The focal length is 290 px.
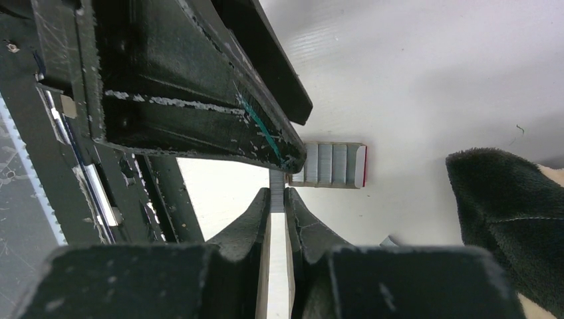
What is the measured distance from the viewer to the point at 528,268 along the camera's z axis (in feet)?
0.518

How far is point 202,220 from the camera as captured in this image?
0.970 feet

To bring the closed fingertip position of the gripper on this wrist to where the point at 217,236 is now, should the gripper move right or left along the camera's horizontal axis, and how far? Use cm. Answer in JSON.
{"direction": "left", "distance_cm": 1.7}

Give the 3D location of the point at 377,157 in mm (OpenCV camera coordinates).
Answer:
(88, -2, 260)

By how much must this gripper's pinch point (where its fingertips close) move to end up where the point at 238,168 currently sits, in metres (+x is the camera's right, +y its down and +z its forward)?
(-0.039, -0.009, 0.130)

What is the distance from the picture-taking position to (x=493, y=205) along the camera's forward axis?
0.167m

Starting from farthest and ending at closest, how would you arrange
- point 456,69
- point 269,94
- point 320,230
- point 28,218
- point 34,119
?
1. point 28,218
2. point 34,119
3. point 456,69
4. point 269,94
5. point 320,230

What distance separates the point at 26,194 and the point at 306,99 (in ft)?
1.100

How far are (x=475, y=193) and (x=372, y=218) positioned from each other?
0.108 metres

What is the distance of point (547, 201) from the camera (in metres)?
0.156

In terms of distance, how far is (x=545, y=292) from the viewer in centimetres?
15.5

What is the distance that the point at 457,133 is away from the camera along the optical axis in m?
0.247

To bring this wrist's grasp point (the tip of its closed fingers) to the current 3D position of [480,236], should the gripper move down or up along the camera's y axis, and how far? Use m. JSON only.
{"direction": "down", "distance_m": 0.032}

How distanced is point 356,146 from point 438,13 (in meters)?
0.125

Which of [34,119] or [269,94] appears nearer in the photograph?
[269,94]

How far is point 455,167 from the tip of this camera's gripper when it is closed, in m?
0.122

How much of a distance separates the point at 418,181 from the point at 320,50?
14.6 centimetres

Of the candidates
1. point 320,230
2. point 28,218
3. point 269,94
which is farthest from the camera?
point 28,218

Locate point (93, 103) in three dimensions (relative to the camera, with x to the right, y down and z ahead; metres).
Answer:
(-0.064, -0.019, 0.097)

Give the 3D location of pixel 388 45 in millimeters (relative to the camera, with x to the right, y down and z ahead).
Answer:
(90, -96, 239)

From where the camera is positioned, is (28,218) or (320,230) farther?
(28,218)

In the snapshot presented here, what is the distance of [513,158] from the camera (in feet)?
0.568

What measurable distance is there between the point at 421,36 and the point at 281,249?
0.230 meters

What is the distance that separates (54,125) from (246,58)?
0.285 metres

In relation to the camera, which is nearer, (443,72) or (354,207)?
(443,72)

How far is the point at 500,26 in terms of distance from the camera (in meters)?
0.226

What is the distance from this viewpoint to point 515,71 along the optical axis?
0.759 ft
